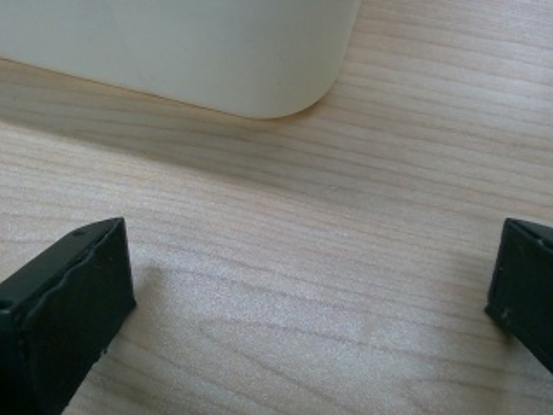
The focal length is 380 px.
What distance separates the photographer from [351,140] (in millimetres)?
119

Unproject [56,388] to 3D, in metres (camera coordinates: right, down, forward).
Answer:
(-0.036, 0.029, 0.060)

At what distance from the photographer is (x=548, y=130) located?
0.392 feet

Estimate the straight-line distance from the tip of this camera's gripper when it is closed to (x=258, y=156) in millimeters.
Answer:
27

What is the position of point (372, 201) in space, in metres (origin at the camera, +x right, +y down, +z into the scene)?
(0.028, -0.002, 0.109)

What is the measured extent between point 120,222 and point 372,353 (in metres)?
0.066

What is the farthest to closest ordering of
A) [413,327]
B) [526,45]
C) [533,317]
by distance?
[526,45] > [413,327] > [533,317]

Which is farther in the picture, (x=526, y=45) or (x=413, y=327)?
(x=526, y=45)

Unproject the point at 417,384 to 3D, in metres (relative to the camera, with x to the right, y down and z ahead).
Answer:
(0.033, 0.041, 0.087)

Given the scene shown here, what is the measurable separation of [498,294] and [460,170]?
4.3cm

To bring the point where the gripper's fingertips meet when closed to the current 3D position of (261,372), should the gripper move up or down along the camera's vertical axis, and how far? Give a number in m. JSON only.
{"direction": "down", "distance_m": 0.032}

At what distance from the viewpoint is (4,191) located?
11.2cm

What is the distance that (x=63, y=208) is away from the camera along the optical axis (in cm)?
10.9

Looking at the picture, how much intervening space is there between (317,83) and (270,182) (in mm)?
32

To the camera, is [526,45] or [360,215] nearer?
[360,215]

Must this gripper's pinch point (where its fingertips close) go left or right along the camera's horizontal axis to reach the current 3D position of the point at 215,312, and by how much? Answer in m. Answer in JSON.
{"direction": "left", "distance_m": 0.024}

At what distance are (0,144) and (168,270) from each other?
73mm

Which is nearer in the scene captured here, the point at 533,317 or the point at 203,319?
the point at 533,317

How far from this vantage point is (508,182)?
0.111 metres

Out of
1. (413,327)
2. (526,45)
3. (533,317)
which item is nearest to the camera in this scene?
(533,317)

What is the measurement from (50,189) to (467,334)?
4.79 inches

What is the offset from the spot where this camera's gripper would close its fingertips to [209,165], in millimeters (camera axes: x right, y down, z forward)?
(-29, -19, 3)

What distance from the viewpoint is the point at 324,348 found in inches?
3.57

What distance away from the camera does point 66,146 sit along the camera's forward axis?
0.119 metres

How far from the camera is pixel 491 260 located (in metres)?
0.100

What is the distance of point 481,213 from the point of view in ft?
0.349

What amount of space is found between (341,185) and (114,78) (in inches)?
3.12
